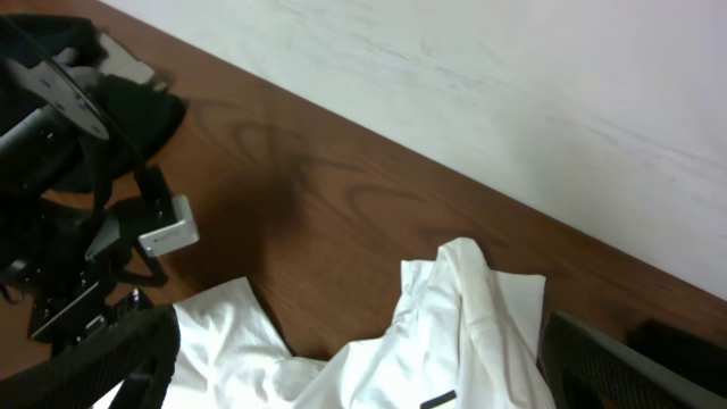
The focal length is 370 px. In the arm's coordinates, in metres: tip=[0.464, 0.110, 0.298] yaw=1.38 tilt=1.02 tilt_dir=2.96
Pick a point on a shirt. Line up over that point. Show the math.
Shirt: at (466, 297)
Where the gripper would land: below the picture
Error right in the picture ~ 0.099 m
Error up in the picture ~ 0.104 m
Picture right, in the arm's axes = (cos(yaw), sin(yaw)) = (cos(1.38), sin(1.38)) = (0.190, 0.982)
Picture up, in the arm's axes = (-sin(yaw), cos(yaw)) = (-0.982, 0.190)
Move = error right * picture right + error up * picture up = 0.099 * (0.190, 0.982) + 0.104 * (-0.982, 0.190) = (-0.083, 0.117) m
Goal = tip + move = (0.464, 0.110) + (-0.083, 0.117) = (0.381, 0.227) m
Length of the move = sqrt((-0.083)**2 + 0.117**2) = 0.143 m
Lined up to begin with (within 0.02 m)? 0.143 >= 0.02, so no
